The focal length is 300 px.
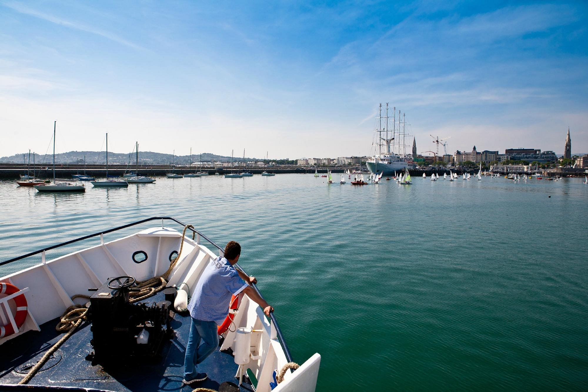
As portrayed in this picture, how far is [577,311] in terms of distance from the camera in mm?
9766

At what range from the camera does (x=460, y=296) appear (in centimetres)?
1060

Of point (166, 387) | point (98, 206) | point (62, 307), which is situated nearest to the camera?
point (166, 387)

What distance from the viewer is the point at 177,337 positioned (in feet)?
17.6

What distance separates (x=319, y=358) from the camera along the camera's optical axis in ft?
9.66

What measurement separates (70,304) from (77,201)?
39.7 m

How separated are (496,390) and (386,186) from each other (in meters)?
74.5

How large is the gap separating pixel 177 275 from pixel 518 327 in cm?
953

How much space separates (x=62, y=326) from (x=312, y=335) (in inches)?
216

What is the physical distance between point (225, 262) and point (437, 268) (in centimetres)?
1230

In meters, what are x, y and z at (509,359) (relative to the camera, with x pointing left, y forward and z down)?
(-5.11, 7.18, 3.88)

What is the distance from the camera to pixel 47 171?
79.7m

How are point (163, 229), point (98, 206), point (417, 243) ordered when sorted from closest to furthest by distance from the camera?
point (163, 229) < point (417, 243) < point (98, 206)

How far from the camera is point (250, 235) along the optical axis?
19.2 metres

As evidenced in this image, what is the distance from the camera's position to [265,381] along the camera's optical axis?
3953mm

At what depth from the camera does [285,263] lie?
13.7 metres

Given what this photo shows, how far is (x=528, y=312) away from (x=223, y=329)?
9.96 m

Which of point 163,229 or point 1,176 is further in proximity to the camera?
point 1,176

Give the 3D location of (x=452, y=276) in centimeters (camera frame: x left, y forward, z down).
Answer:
(-658, 1259, 336)

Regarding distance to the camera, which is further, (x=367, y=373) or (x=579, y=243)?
(x=579, y=243)

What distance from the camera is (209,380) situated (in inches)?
172

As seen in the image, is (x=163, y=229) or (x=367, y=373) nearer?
(x=367, y=373)

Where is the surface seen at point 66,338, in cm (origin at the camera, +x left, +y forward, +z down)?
(385, 512, 241)
